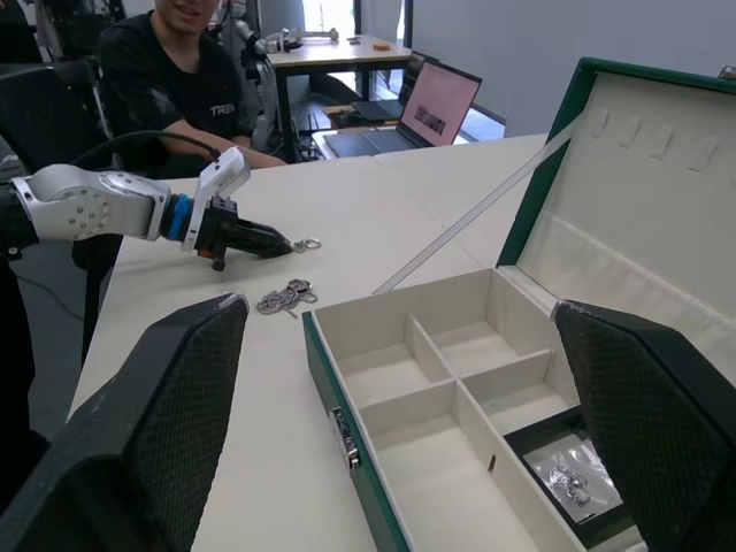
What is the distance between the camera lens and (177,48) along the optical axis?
3.463 ft

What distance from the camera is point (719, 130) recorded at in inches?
9.82

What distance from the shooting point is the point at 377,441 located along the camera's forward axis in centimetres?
30.3

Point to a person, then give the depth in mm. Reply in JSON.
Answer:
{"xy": [174, 59], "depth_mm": 1066}

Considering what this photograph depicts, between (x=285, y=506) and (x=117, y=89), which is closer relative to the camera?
(x=285, y=506)

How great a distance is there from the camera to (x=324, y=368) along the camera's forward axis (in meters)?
0.293

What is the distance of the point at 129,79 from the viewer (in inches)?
39.64

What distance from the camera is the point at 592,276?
319 mm

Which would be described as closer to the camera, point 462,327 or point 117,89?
point 462,327

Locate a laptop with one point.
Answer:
(398, 107)

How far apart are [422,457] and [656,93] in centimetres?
27.9

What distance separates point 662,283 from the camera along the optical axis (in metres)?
0.274

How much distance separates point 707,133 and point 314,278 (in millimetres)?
345

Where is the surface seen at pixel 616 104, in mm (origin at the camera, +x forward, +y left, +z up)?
(309, -174, 119)

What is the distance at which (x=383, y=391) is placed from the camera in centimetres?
33.8

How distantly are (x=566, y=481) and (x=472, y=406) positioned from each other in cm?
6.9

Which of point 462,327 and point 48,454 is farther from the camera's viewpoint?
point 462,327

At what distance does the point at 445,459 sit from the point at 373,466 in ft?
0.263

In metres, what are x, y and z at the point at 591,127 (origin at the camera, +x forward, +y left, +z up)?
(0.328, -0.165, 0.109)
